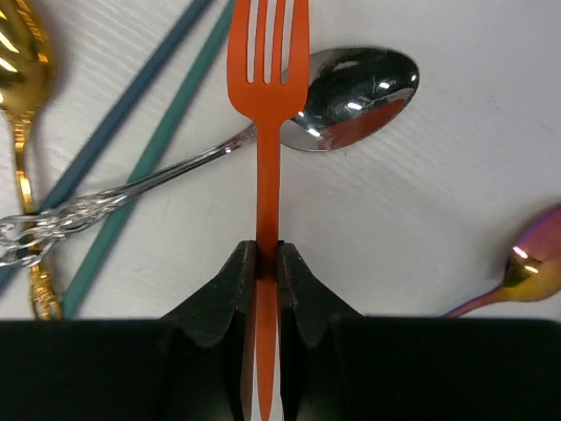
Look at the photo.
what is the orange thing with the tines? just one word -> fork
Estimate the camera's range to the silver spoon seen at <353, 111>. [inches] Round it. Write numbers in words. -> five inches
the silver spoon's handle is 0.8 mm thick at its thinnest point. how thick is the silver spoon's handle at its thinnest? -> it's 0.8 mm thick at its thinnest point.
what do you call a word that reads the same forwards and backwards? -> a palindrome
Compute the depth of the spot at <142, 87> in camera coordinates. [inches] Round it. Write numbers in words. -> six inches
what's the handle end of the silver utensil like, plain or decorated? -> it's decorated, with an ornate openwork pattern at the end.
is the spot at <342, 121> closer than 9.5 inches to the camera
Write 1 for yes and 0 for no. -> 1
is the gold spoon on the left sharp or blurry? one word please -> blurry
From the camera's point of view, is the spot at <234, 133> more than 8 inches away? Write 1 for yes and 0 for no. -> 0
